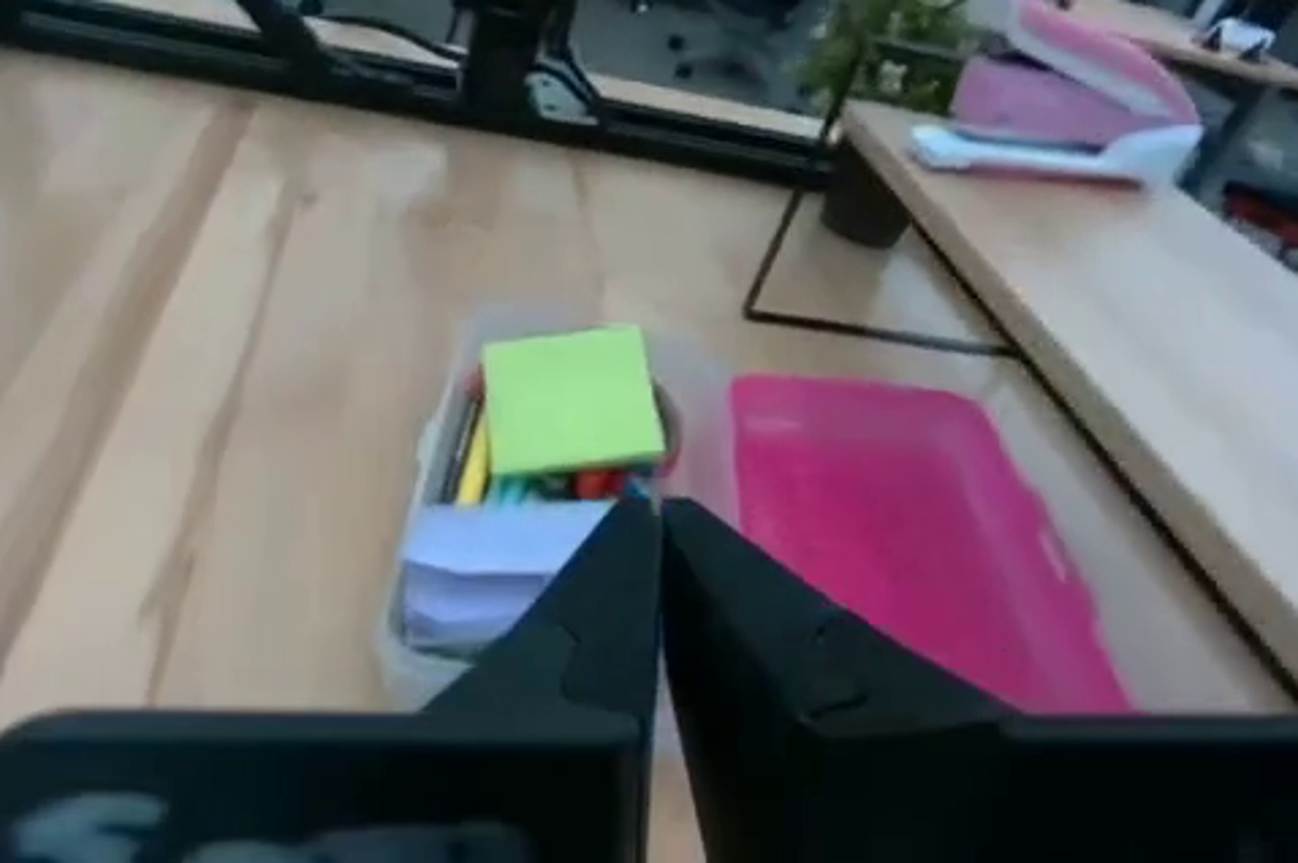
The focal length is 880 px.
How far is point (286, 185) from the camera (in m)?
0.56
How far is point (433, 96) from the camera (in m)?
0.68
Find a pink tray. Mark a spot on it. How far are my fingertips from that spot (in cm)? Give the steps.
Where the fingertips would meet: pixel (653, 525), depth ≈ 10.9 cm
Pink tray: pixel (886, 497), depth ≈ 44.3 cm
Forward = object depth - fingertip depth = 44.3 - 10.9 = 33.4 cm
Right of the fingertips ≈ 15.1 cm
Down from the fingertips ≈ 4.3 cm
Total distance = √(forward² + right² + down²) = √(33.4² + 15.1² + 4.3²) = 36.9 cm
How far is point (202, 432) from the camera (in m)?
0.38
